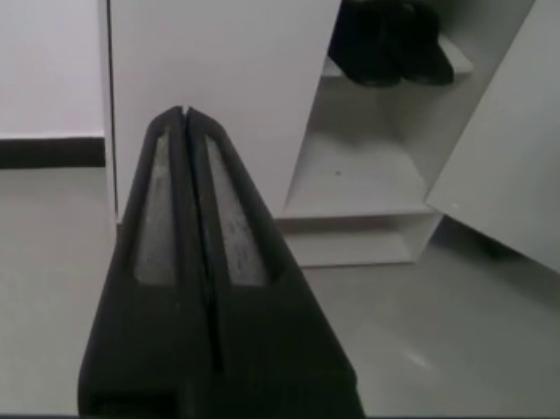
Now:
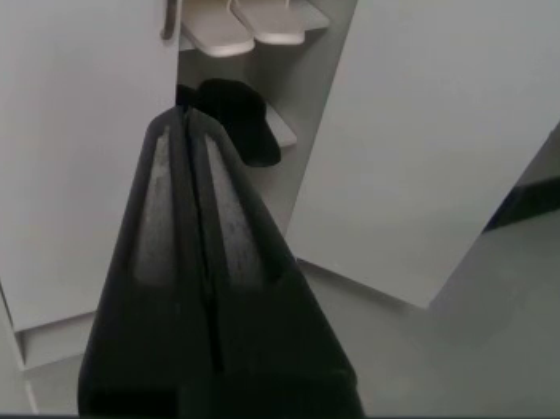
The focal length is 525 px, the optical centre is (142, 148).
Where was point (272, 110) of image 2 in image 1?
[446, 34]
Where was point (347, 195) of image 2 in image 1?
[534, 132]
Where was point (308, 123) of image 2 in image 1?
[497, 42]
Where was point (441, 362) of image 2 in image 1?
out of view
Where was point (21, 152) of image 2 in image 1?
out of view
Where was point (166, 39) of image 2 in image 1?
out of view
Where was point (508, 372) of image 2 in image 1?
out of view
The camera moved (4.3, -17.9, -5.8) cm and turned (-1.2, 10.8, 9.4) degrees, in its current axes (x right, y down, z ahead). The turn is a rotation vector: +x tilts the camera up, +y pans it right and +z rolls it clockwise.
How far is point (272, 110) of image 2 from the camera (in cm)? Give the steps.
Match in image 1: (446, 34)
Lens distortion: small
Without the rotation = (446, 34) rotated by (1.2, -10.8, -9.4) degrees = (306, -5)
Disparity in y = -5 - 110 = -115 px
Pixels from centre = -5 - 148 = -153 px
Depth = (focal length * move down - pixels from centre * move ahead) / disparity = (525 * (-17.9) - (-153) * (-5.8)) / (-115) = (-9397.5 - 887.4) / (-115) = -10284.9 / (-115) = 89.4 cm
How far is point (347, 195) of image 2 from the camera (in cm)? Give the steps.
Match in image 1: (534, 132)
Lens distortion: small
Without the rotation = (534, 132) rotated by (1.2, -10.8, -9.4) degrees = (391, 74)
Disparity in y = 74 - 195 = -121 px
Pixels from centre = 74 - 148 = -74 px
Depth = (focal length * move down - pixels from centre * move ahead) / disparity = (525 * (-17.9) - (-74) * (-5.8)) / (-121) = (-9397.5 - 429.2) / (-121) = -9826.7 / (-121) = 81.2 cm
